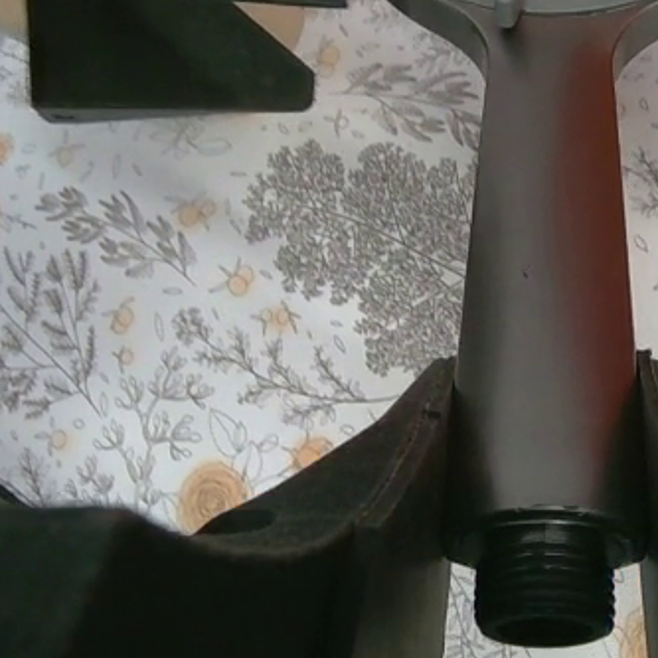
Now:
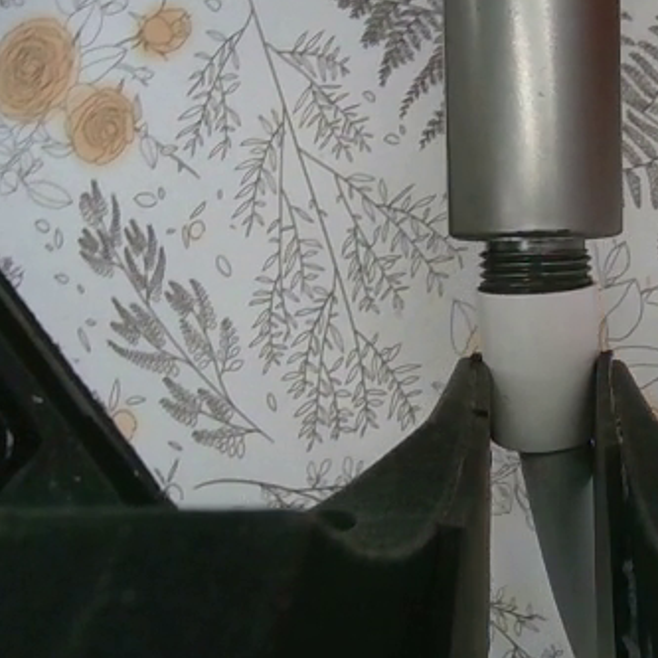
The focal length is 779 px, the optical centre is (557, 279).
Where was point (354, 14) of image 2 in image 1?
hidden
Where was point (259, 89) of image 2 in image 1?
hidden
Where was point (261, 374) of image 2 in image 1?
out of view
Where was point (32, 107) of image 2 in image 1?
hidden
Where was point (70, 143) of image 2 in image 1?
hidden
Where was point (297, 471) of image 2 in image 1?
out of view
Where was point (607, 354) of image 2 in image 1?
on the gripper
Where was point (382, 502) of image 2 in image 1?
on the gripper
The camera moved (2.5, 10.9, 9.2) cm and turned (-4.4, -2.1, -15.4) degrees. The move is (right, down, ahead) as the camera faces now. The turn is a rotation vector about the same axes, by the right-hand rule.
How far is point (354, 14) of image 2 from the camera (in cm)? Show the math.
Same point in image 1: hidden, so can't triangulate
Depth by eye ≈ 24.9 cm
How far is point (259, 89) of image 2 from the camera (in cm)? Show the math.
Same point in image 1: hidden, so can't triangulate
Depth by eye ≈ 25.3 cm
